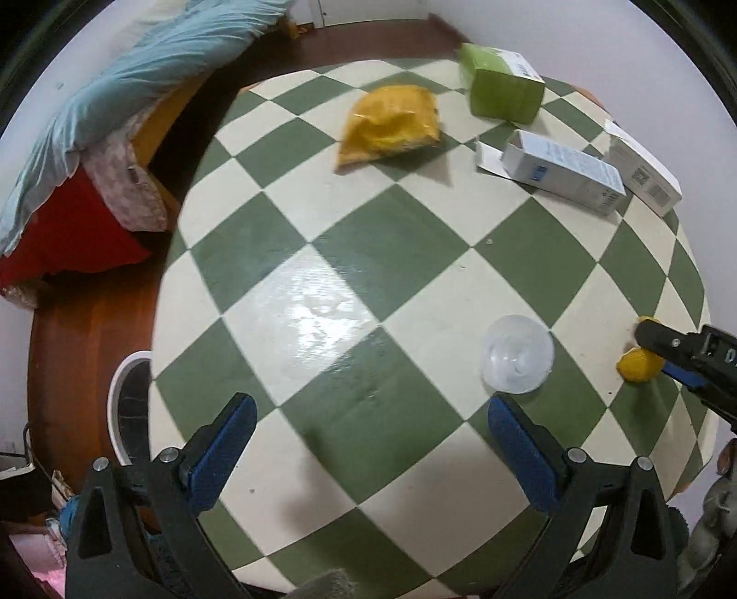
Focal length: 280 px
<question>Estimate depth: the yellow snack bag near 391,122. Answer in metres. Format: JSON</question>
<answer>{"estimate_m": 0.164}</answer>
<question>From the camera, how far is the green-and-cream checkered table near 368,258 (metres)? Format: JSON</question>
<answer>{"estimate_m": 0.173}</answer>
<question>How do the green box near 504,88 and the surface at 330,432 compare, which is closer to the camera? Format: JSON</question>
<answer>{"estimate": "surface at 330,432"}</answer>
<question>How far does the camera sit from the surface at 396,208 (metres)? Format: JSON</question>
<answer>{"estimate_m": 0.183}</answer>
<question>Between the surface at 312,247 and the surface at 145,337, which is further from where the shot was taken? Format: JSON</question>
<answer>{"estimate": "surface at 145,337"}</answer>
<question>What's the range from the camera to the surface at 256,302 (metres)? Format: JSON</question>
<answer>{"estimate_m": 0.171}</answer>
